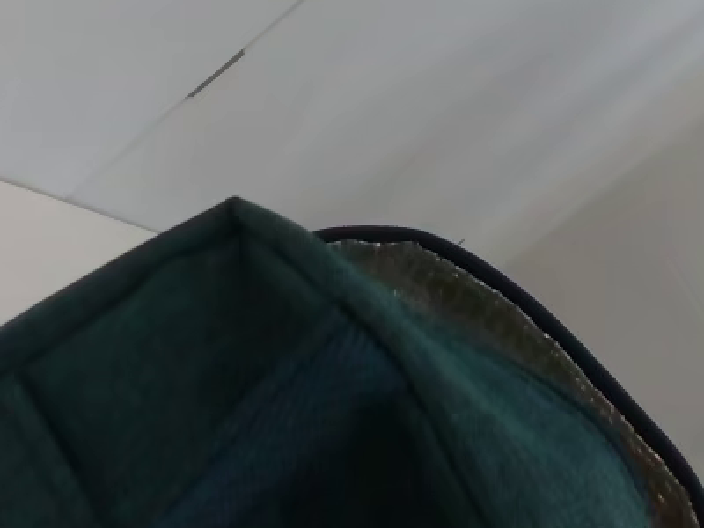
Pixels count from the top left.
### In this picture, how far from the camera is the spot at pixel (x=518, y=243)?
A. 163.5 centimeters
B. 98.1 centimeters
A.

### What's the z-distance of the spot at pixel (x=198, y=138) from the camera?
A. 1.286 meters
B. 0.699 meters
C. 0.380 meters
B.

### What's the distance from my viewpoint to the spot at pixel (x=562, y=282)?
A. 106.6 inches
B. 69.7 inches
B.

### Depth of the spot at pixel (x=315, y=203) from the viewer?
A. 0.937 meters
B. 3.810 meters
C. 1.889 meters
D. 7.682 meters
A.

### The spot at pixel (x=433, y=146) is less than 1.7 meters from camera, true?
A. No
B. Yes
B.

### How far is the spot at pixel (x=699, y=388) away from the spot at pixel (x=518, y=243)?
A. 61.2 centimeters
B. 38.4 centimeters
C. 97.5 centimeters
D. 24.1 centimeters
B.

